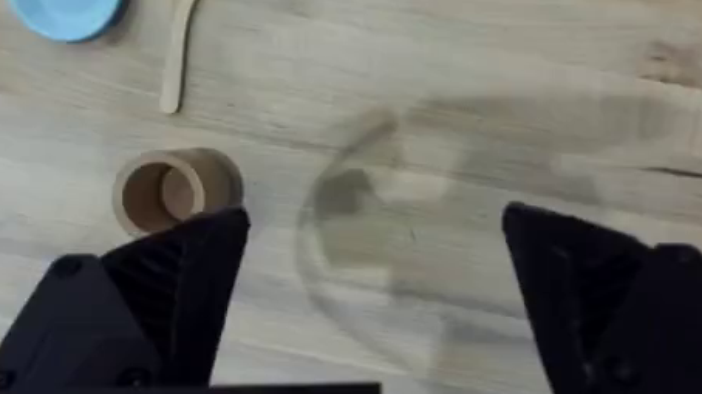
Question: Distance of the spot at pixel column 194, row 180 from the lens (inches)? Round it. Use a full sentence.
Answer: From where the picture was taken, the spot at pixel column 194, row 180 is about 14 inches away.

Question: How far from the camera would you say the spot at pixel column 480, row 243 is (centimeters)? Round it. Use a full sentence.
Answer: The spot at pixel column 480, row 243 appears at a camera distance of 39 centimeters.

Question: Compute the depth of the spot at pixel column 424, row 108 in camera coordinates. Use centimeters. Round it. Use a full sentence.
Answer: In this image, the depth of the spot at pixel column 424, row 108 is roughly 39 centimeters.

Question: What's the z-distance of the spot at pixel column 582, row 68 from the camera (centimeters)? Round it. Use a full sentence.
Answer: The camera sees the spot at pixel column 582, row 68 at a depth of 38 centimeters.

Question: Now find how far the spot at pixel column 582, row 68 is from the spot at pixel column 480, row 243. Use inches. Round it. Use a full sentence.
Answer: Measured in 3D, the distance from the spot at pixel column 480, row 243 to the spot at pixel column 582, row 68 is 5 inches.

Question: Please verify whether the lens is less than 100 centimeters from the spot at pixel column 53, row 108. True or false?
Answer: True

